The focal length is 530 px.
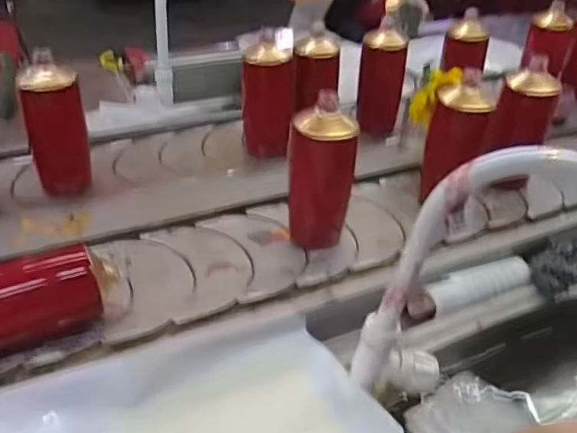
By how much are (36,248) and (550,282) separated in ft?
2.142

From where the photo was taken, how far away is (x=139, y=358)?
0.556 metres

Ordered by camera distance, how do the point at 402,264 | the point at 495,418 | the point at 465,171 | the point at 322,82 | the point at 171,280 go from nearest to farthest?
the point at 465,171 < the point at 402,264 < the point at 495,418 < the point at 171,280 < the point at 322,82

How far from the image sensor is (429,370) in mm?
507

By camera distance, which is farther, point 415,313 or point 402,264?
point 415,313

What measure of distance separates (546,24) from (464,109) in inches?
21.94

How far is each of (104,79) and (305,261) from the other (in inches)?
30.91

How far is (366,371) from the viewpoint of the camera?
0.516 metres

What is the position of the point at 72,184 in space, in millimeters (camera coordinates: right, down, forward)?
(-326, -48, 802)

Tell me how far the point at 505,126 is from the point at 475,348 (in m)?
0.343

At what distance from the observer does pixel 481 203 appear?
2.697 feet

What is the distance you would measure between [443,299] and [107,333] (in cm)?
38.8

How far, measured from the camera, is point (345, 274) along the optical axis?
0.663 metres

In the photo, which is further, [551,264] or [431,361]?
[551,264]

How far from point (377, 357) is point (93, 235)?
0.410 metres

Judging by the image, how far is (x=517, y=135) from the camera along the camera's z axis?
79.7 cm

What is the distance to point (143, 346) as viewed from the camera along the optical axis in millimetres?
570

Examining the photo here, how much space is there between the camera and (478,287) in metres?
0.665

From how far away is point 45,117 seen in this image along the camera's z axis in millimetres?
746

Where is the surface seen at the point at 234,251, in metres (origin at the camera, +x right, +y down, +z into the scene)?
(-0.071, 0.046, 0.698)

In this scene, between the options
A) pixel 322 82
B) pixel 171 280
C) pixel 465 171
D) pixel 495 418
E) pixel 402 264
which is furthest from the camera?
pixel 322 82

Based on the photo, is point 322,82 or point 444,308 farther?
point 322,82

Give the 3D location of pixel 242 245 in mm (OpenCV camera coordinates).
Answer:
(-61, 38, 709)
